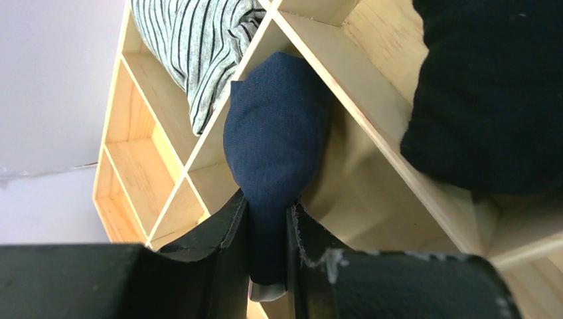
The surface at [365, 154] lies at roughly 6 in from the camera.
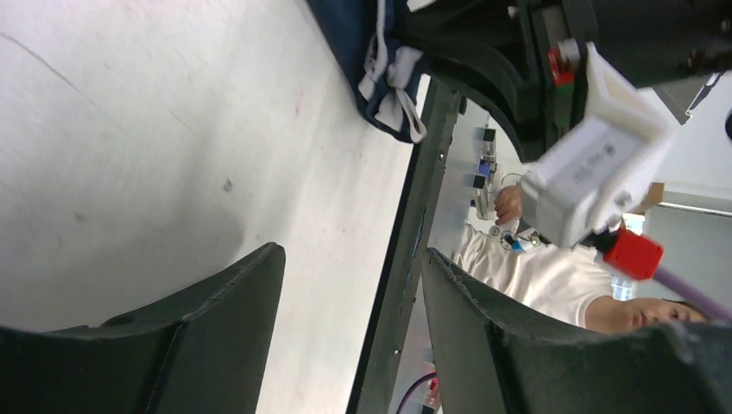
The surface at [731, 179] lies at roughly 80 in from the camera.
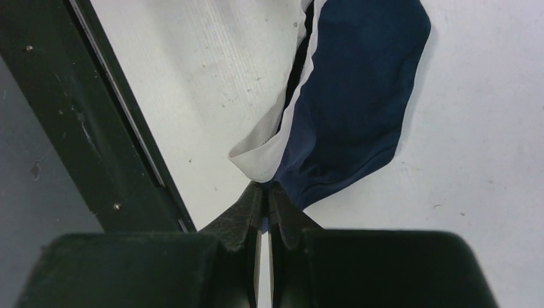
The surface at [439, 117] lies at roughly 11 in from the camera.
